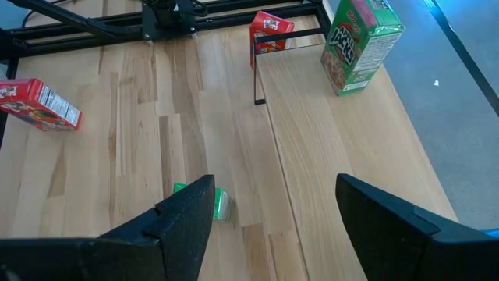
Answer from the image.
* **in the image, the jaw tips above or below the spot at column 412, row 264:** above
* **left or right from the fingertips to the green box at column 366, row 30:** right
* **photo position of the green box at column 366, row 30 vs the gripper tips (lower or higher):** higher
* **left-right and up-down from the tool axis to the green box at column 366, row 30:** right 112 millimeters, up 72 millimeters
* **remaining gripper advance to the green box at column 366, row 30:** 201 millimeters
